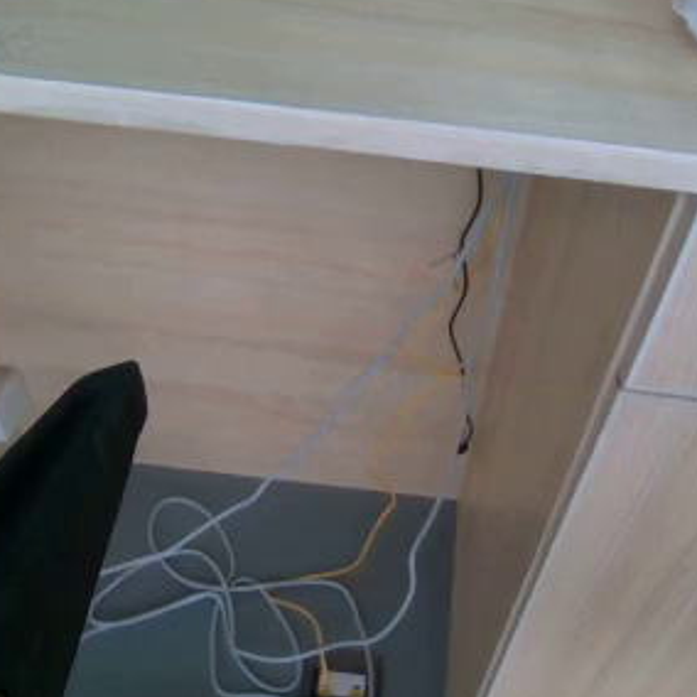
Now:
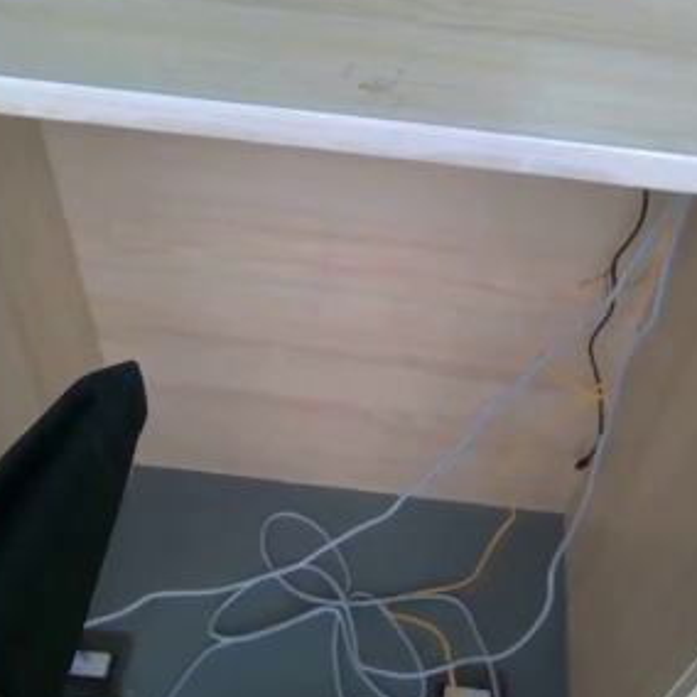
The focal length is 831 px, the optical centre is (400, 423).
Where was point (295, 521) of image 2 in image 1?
[184, 507]
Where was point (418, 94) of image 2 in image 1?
[24, 45]
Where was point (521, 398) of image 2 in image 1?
[395, 383]
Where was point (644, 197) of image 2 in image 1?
[482, 177]
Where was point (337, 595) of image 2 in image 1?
[219, 580]
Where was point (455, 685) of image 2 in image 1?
[329, 670]
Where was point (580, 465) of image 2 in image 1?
[461, 449]
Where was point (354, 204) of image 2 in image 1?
[202, 185]
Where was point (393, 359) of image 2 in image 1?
[265, 343]
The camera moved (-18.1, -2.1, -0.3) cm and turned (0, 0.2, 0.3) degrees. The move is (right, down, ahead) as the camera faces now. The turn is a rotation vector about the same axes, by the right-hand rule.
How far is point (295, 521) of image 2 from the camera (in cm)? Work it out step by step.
Match in image 1: (184, 507)
Lens distortion: small
With the camera's turn undone = (184, 507) rotated by (0, -0.2, -0.3) degrees = (181, 508)
Disparity in x = 181 - 295 = -114 px
Pixels from centre = 181 - 400 = -219 px
Depth = (focal length · move right - pixels from centre · move ahead) / disparity = (831 · (-18.1) - (-219) · (-0.3)) / (-114) = (-15041.1 - 65.7) / (-114) = -15106.8 / (-114) = 132.5 cm
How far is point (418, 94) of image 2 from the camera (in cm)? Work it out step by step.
Match in image 1: (24, 45)
Lens distortion: small
With the camera's turn undone = (24, 45) rotated by (0, -0.2, -0.3) degrees = (19, 46)
Disparity in x = 19 - 418 = -399 px
Pixels from centre = 19 - 400 = -381 px
Depth = (focal length · move right - pixels from centre · move ahead) / disparity = (831 · (-18.1) - (-381) · (-0.3)) / (-399) = (-15041.1 - 114.3) / (-399) = -15155.4 / (-399) = 38.0 cm
